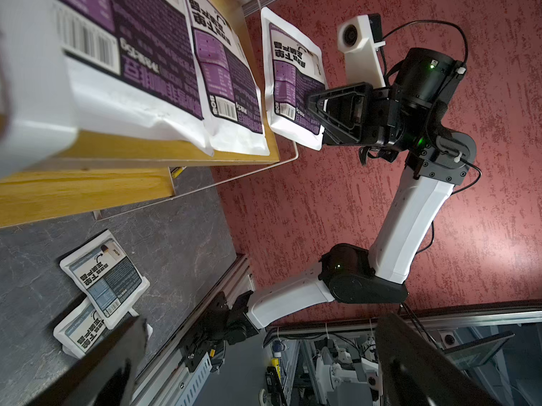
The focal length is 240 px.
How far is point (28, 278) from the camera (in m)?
0.314
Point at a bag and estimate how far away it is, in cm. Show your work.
Position in the image: (293, 63)
Opposite edges: (292, 25), (298, 142)
Span in pixels = √((298 - 292)² + (142 - 25)²) = 117 px
Real span ≈ 12.5 cm
Distance = focal length · real span / span in pixels = 240 · 12.5 / 117 = 25.6 cm
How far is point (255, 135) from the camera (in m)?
0.203
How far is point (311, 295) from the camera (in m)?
0.455
